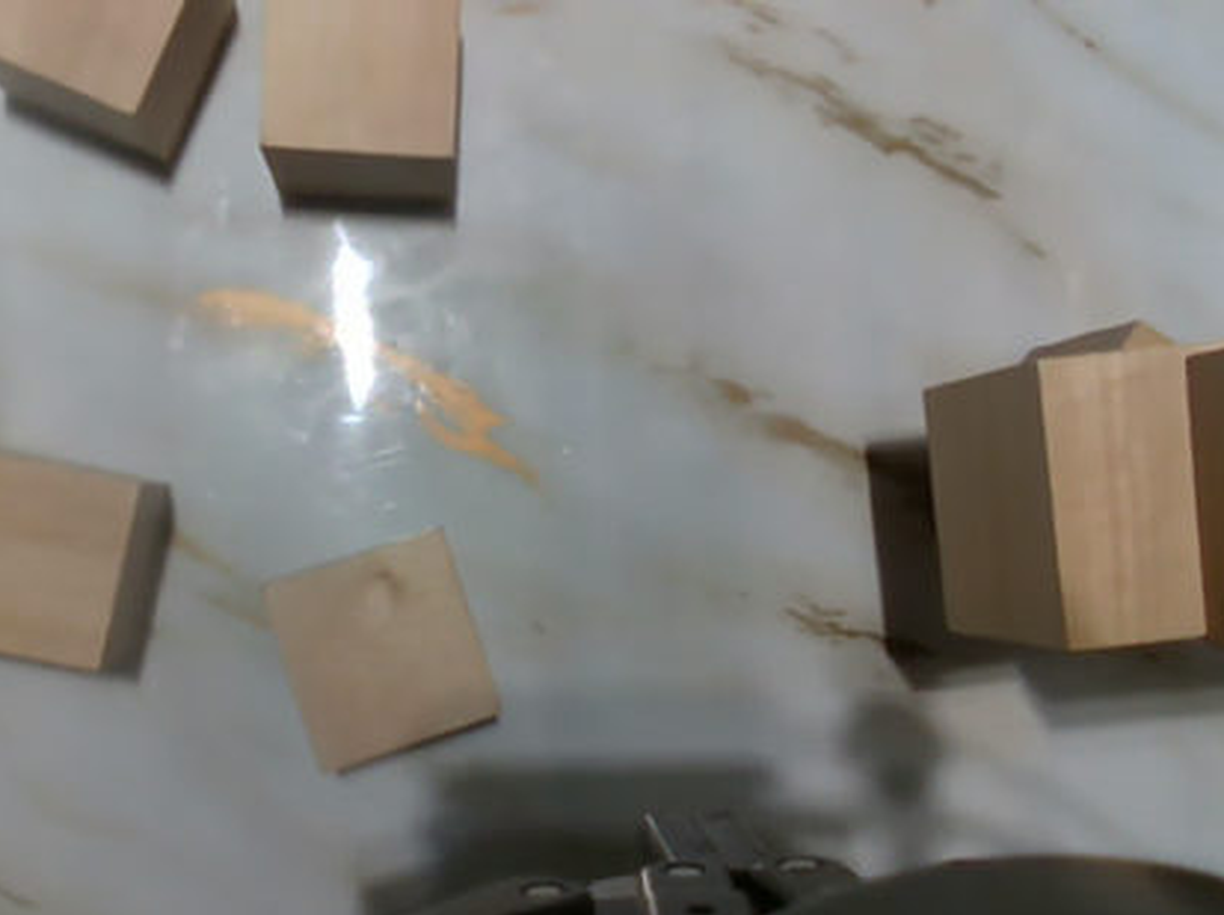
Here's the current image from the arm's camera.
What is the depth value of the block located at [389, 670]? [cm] It's 33.5 cm away.
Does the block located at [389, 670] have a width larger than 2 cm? Yes.
